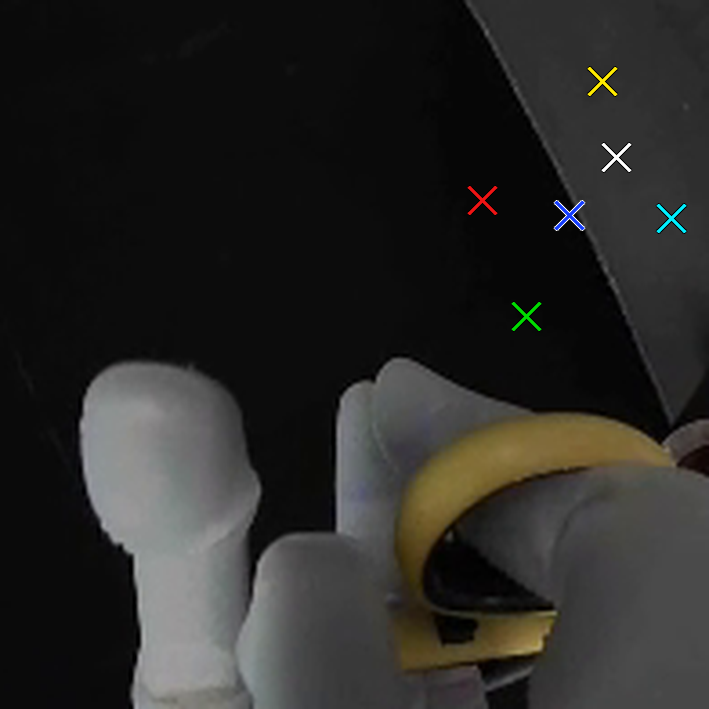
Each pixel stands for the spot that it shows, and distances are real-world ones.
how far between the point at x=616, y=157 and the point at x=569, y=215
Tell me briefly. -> Looks like 0.049m.
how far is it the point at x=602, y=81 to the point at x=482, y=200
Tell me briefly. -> Around 0.095m, point to point.
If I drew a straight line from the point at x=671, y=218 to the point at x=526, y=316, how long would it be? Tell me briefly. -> Around 0.103m.
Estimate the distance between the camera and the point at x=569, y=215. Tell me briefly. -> I'd estimate 0.312m.
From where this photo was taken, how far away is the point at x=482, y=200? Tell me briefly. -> 0.306m.
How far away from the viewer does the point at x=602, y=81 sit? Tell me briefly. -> The camera is 0.263m from the point at x=602, y=81.
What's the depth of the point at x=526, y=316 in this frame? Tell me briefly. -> 0.303m from the camera.
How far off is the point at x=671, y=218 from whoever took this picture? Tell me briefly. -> The camera is 0.252m from the point at x=671, y=218.
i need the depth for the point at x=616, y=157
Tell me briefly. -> Around 0.271m.
